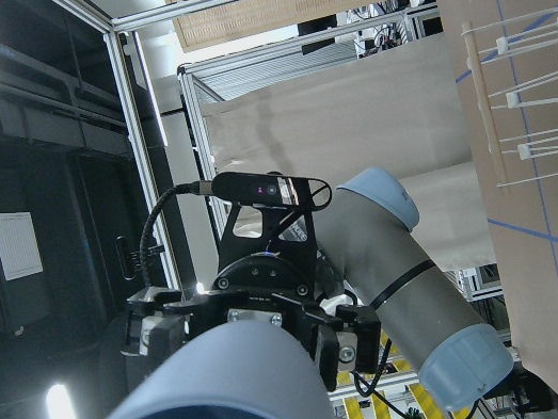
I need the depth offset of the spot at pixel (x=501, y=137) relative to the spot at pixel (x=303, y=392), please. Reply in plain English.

Approximately 950 millimeters.

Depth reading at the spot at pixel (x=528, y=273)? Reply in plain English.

Estimated at 1163 millimeters.

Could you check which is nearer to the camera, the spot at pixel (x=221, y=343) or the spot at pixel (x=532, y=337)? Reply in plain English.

The spot at pixel (x=221, y=343) is nearer.

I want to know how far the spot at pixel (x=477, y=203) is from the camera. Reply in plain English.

Around 1765 millimeters.

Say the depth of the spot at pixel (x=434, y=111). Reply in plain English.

I'd say 1816 millimeters.

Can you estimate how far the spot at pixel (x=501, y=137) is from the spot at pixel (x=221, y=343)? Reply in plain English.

I get 1094 millimeters.

